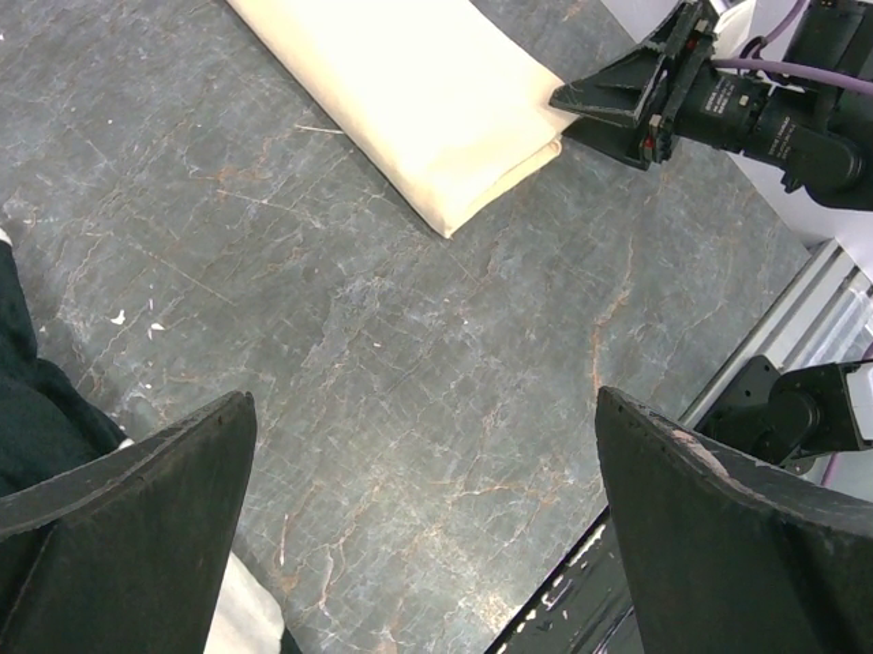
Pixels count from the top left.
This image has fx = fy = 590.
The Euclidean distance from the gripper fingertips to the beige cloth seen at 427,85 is 16.1 inches.
